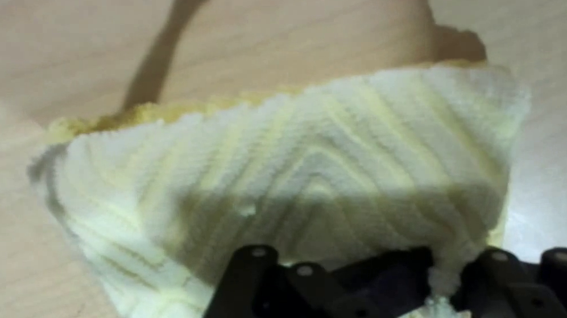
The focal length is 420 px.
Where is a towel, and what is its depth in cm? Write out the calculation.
Pixel: (344, 170)
Opposite edges: (90, 266), (505, 197)
Size in pixels = sqrt((505 - 90)**2 + (266 - 197)**2) = 421 px
True size ~ 13.8 cm
Distance = focal length * true size / size in pixels = 420 * 13.8 / 421 = 13.8 cm
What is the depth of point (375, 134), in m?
0.130
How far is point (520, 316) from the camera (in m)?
0.092
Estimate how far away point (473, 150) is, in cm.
13.1
